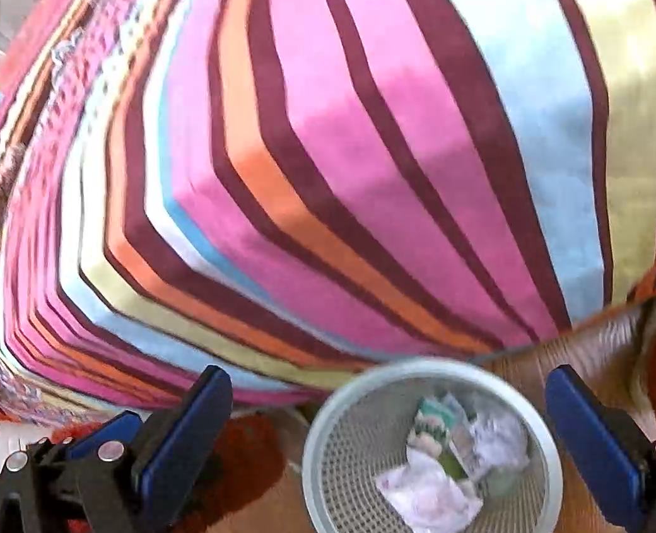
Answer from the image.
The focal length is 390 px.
Determine the distance from the point at [558, 57] to the point at [586, 159]. I need it in centimeters. -> approximately 5 centimeters
Determine the distance from the point at [253, 214] to the point at [469, 311]. I need it in centimeters. -> approximately 15 centimeters
Determine the distance from the point at [374, 522] to the point at [460, 192]. I need it in centimeters. -> approximately 39 centimeters
Give the depth of the point at [586, 159] relative to the camera. I need it in centimeters. -> approximately 12 centimeters
closest to cam between the point at [374, 522] and the point at [460, 192]? -> the point at [460, 192]
Depth of the point at [469, 311] from the viewer? I need it in centimeters. -> approximately 22 centimeters
What's the range from the camera to the point at [253, 214]? I need it in centimeters. -> approximately 15 centimeters
